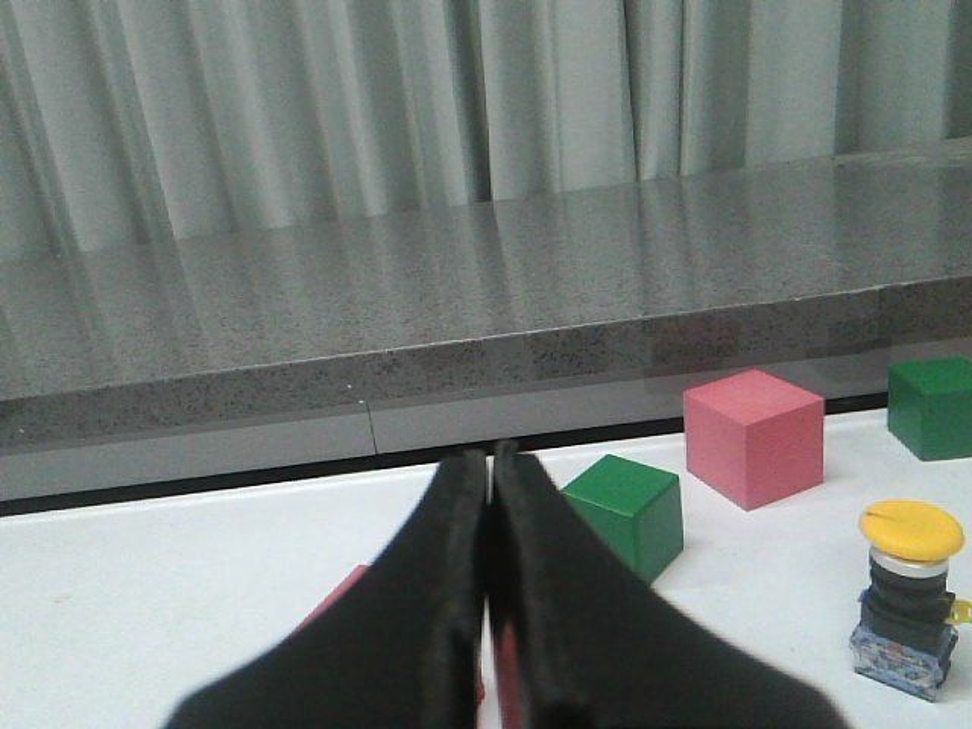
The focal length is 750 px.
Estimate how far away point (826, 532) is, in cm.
42.6
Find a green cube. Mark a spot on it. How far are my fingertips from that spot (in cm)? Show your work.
Where the fingertips would meet: at (484, 546), depth ≈ 11.6 cm
Green cube: at (629, 501), depth ≈ 39.4 cm
Ahead = object depth − fingertip depth = 39.4 − 11.6 = 27.8 cm
Right of the fingertips ≈ 7.5 cm
Down from the fingertips ≈ 5.5 cm
Straight-line distance = √(ahead² + right² + down²) = √(27.8² + 7.5² + 5.5²) = 29.3 cm
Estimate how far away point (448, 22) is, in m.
1.020
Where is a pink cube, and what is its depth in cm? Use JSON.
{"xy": [754, 426], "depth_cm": 43.8}
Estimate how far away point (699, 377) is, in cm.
54.3
